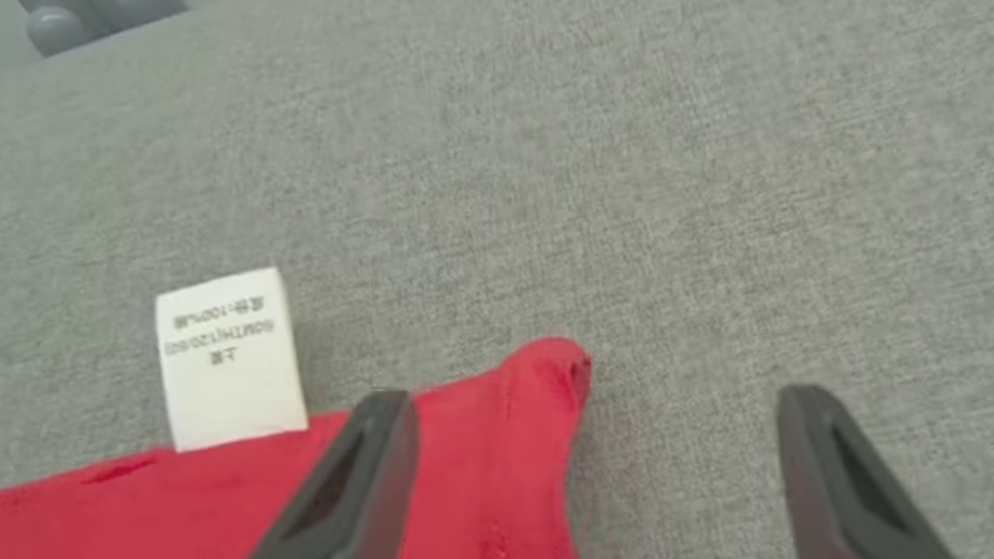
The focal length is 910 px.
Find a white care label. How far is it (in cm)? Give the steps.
Location: (222, 320)
Edge pixels: (214, 281), (241, 438)
Span in the image = sqrt((241 - 214)^2 + (438 - 281)^2) = 159 px
True span: about 3.2 cm
Distance from the camera = focal length * true span / span in the image = 910 * 3.2 / 159 = 18.3 cm
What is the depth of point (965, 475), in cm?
15.1
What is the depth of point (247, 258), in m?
0.221
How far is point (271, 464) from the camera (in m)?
0.178
